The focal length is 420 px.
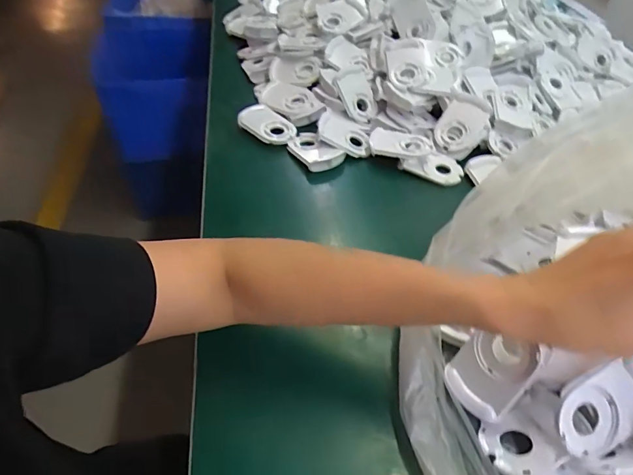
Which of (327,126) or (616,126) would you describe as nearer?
(616,126)

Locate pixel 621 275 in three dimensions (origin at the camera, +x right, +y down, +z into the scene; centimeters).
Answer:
(18.2, 2.2, 25.2)

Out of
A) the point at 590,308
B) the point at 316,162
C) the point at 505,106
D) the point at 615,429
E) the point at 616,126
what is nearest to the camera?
the point at 590,308

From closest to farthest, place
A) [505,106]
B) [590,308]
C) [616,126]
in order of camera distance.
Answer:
[590,308] < [616,126] < [505,106]

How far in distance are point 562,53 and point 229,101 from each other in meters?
0.580

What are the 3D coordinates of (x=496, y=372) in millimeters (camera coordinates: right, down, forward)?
(147, 110, 343)

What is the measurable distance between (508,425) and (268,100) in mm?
513

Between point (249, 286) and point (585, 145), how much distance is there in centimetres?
33.0

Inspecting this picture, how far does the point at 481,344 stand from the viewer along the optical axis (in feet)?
1.165

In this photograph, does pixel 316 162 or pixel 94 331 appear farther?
pixel 316 162

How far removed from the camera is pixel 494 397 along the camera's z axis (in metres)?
0.340

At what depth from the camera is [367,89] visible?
2.068ft

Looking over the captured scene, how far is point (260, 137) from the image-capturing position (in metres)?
0.582

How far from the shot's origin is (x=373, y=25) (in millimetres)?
688

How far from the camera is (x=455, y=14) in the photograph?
0.737 m

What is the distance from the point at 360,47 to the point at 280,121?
20.1 centimetres

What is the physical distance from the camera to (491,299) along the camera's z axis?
27.3cm

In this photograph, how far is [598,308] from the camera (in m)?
0.257

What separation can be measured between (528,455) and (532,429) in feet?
0.082

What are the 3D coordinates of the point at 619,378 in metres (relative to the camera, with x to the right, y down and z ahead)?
(0.227, 0.105, 0.315)

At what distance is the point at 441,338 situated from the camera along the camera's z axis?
0.384 m

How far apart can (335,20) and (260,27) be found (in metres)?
0.141

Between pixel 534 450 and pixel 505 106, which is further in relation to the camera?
pixel 505 106
